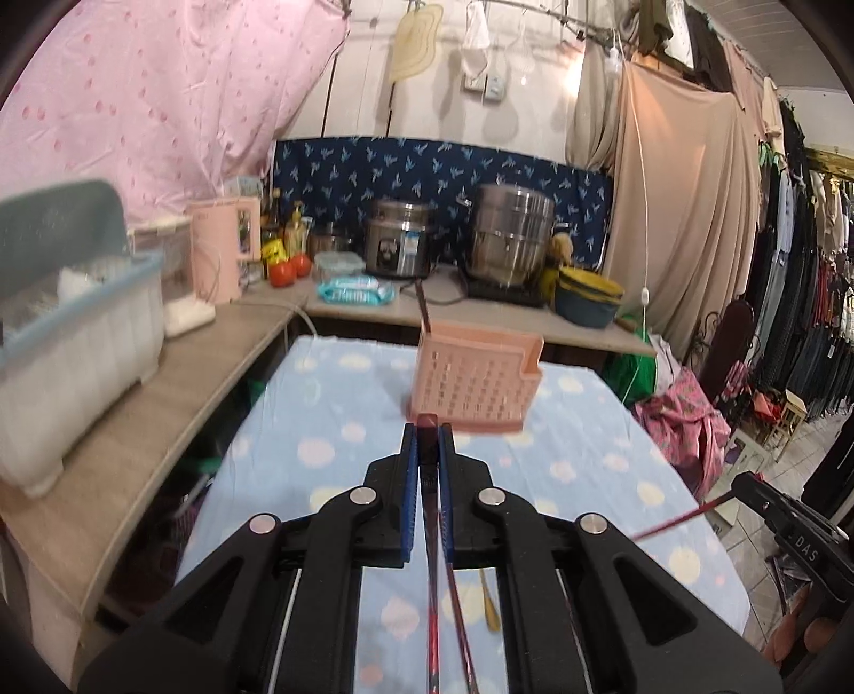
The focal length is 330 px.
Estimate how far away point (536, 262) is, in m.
1.002
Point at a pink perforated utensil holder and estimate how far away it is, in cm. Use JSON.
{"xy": [479, 379], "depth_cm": 44.2}
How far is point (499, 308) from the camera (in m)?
0.977
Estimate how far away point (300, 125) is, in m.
1.125
